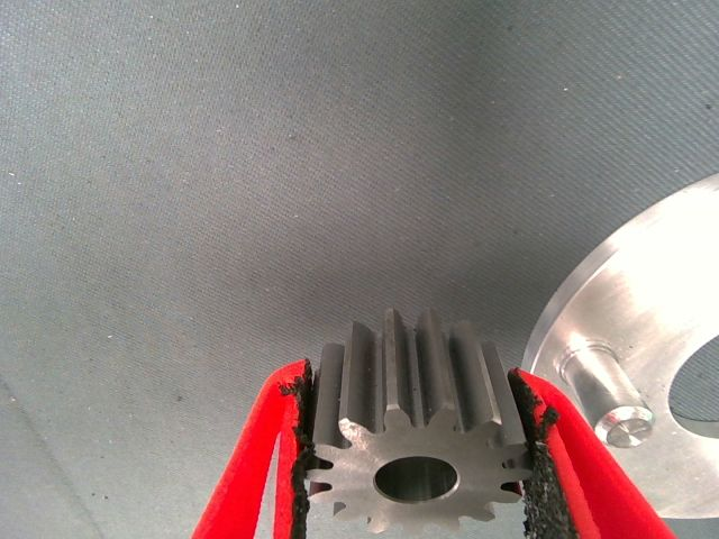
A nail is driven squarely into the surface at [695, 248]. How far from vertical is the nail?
about 3°
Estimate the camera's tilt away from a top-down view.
about 28°
